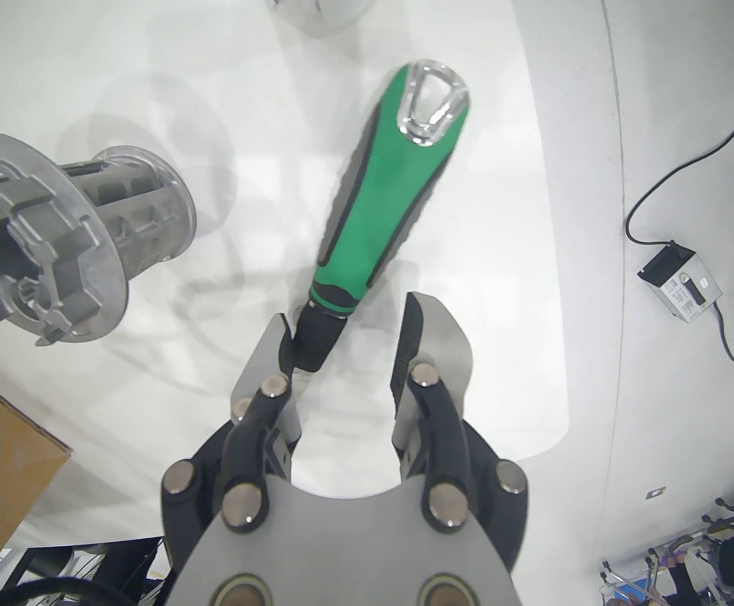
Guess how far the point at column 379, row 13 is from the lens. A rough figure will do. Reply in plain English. Maybe 3 inches.
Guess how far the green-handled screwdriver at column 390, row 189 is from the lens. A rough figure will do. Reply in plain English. Maybe 3 inches.
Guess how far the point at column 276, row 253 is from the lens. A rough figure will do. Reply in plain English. Maybe 5 inches.
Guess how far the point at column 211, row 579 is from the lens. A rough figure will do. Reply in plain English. Maybe 2 inches.
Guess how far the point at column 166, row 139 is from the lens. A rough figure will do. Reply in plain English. Maybe 4 inches.
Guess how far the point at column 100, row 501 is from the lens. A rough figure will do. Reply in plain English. Maybe 10 inches.
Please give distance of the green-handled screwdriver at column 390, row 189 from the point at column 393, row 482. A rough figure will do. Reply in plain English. About 9 inches, straight-line.
